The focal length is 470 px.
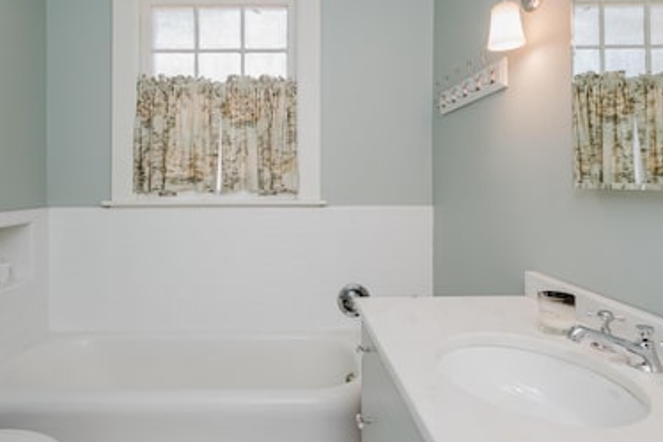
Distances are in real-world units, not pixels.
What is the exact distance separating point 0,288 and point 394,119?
6.58 ft

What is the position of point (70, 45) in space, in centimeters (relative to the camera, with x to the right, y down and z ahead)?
(-134, -90, 227)

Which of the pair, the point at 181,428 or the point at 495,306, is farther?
the point at 181,428

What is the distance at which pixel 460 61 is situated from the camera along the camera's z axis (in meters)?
2.04

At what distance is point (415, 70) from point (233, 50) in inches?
38.1

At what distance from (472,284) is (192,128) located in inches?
60.1

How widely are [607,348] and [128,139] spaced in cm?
218

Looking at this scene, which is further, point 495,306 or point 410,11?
point 410,11

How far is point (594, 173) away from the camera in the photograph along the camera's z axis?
1.19m

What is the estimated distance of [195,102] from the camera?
7.62ft

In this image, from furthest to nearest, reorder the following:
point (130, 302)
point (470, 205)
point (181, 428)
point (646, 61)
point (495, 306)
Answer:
1. point (130, 302)
2. point (470, 205)
3. point (181, 428)
4. point (495, 306)
5. point (646, 61)

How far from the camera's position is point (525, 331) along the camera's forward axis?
1171 mm

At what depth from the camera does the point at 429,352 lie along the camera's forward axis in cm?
102

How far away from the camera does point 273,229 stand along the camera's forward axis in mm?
2406

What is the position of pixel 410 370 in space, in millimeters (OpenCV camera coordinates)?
(147, 281, 920)

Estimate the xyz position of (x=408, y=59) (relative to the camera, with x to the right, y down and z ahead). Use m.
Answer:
(0.39, -0.85, 2.42)

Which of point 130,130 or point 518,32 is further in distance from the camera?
point 130,130

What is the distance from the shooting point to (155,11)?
7.77 feet

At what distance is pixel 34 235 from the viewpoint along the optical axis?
7.25 feet

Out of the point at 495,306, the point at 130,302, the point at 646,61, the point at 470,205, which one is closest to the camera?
the point at 646,61

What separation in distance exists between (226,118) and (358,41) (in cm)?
80

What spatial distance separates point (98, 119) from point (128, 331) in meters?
1.09

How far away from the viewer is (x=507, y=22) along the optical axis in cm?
140
